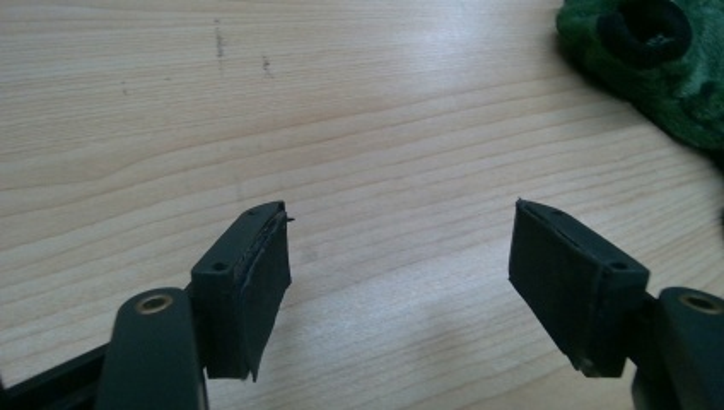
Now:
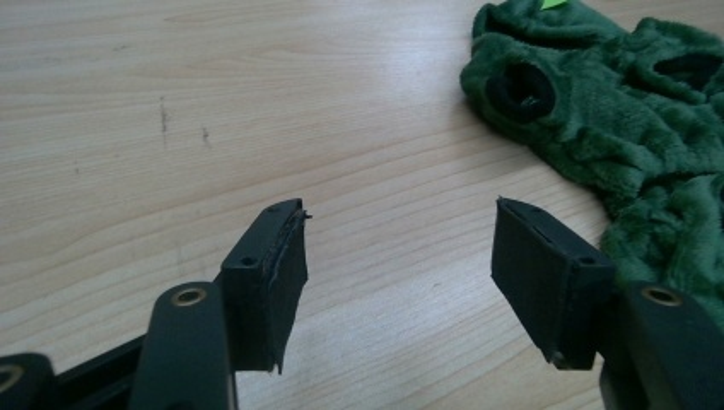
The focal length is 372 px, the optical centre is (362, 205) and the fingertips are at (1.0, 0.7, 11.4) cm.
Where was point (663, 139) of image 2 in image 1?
out of view
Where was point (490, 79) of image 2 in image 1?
[602, 16]
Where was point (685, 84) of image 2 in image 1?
out of view
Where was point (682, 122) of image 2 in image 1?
out of view
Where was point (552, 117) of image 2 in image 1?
[683, 61]
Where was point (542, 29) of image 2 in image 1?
out of view
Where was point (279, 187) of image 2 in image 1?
[349, 125]
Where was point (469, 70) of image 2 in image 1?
[568, 10]
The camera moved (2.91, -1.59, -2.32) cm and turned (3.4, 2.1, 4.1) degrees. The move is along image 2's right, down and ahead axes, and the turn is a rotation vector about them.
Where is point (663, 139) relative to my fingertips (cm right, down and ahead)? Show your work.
Match in image 1: out of view, so can't triangulate
Estimated depth: about 19.2 cm
Right of the camera: about 15.7 cm
Down from the camera: about -3.5 cm
From the fingertips = (right, down, depth) - fingertips = (15.7, -3.5, 19.2) - (1.0, 0.7, 11.4) = (14.7, -4.2, 7.8) cm
If I closed now, would that point be between the fingertips? no
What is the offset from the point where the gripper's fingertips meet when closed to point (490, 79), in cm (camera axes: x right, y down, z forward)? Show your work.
Match in image 1: (602, 16)
Lens distortion: small
With the camera's turn undone = (602, 16) rotated by (-3.4, -2.1, -4.1) degrees = (564, 31)
Disparity in x = 564 - 490 = 74 px
Pixels from centre = 564 - 362 = 202 px
Depth = (focal length * move right - pixels from centre * move ahead) / disparity = (372 * 2.91 - 202 * (-2.32)) / 74 = (1082.52 - (-468.64)) / 74 = 1551.16 / 74 = 21.0 cm
Right of the camera = (x - centre x) * depth / focal length = (490 - 362) * 21.0 / 372 = 7.2 cm
Down from the camera = (y - centre y) * depth / focal length = (79 - 205) * 21.0 / 372 = -7.1 cm
From the fingertips = (right, down, depth) - fingertips = (7.2, -7.1, 21.0) - (1.0, 0.7, 11.4) = (6.2, -7.8, 9.6) cm
If I closed now, would that point be between the fingertips? no
